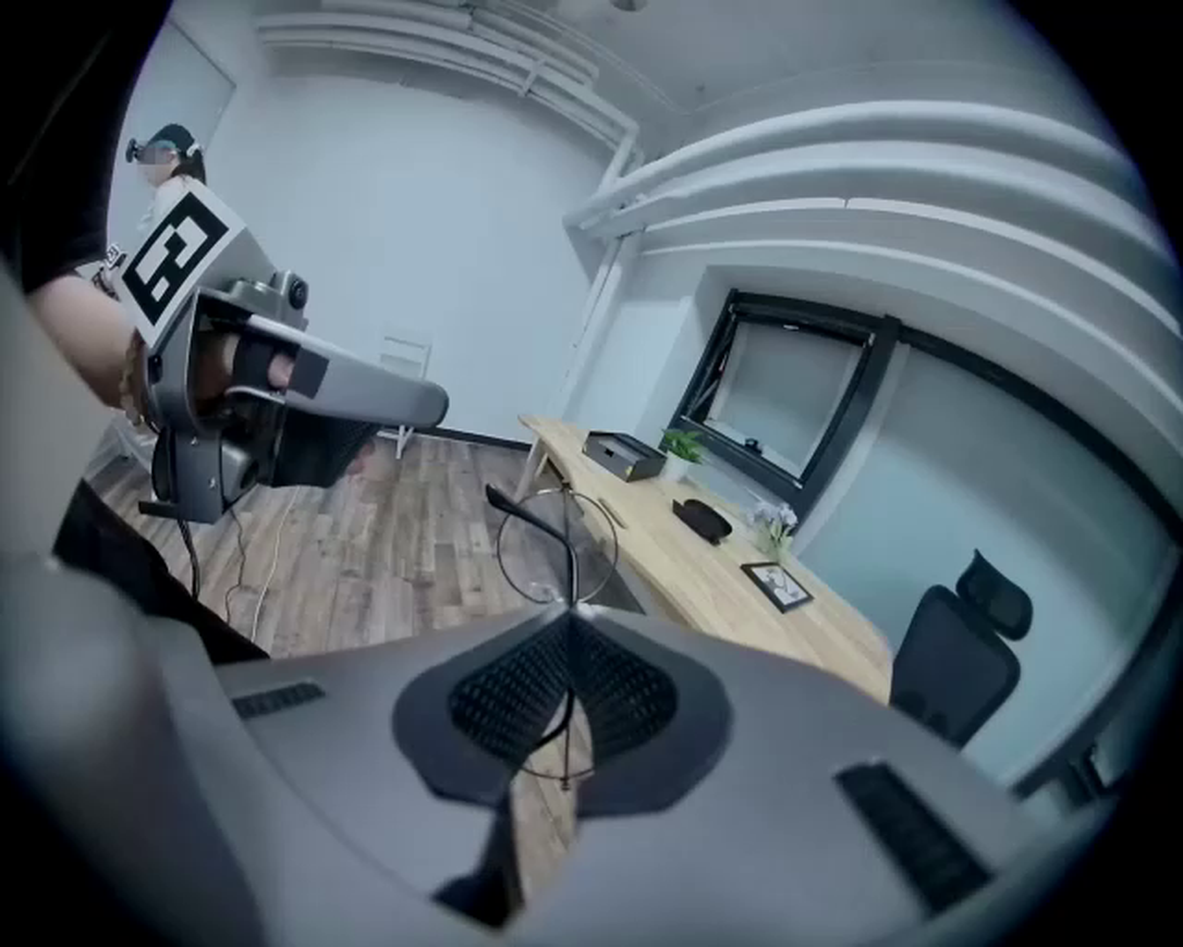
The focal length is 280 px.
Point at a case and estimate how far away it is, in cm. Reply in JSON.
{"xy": [703, 520], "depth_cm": 72.4}
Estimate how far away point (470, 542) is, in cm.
135.9
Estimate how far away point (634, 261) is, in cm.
175.8
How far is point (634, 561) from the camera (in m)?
0.505
